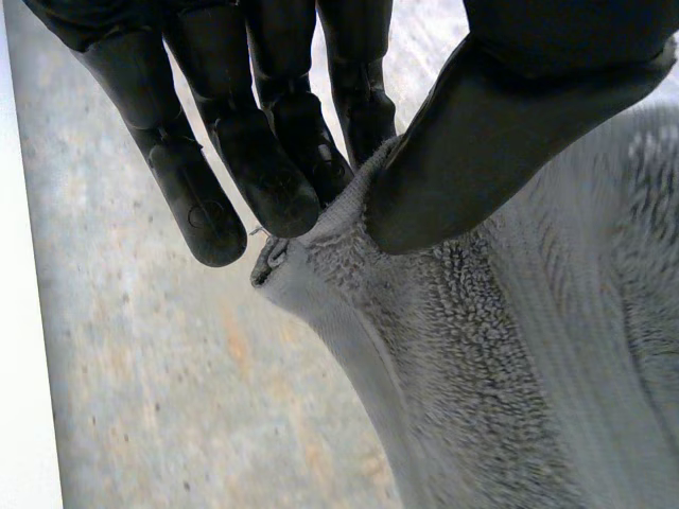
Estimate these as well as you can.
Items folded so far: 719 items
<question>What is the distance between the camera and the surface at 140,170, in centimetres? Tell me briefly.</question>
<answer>The surface at 140,170 has a depth from the camera of 63.2 centimetres.</answer>
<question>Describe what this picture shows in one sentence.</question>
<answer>A black robotic hand pinches the edge of a grey towel in front of a pale, speckled surface.</answer>
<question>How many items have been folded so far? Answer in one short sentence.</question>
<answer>So far, 719 items have been folded.</answer>
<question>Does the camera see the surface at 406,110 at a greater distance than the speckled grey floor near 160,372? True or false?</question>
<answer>True.</answer>
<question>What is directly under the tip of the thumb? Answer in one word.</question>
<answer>Towel</answer>
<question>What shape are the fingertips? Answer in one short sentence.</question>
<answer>The fingertips are rounded.</answer>
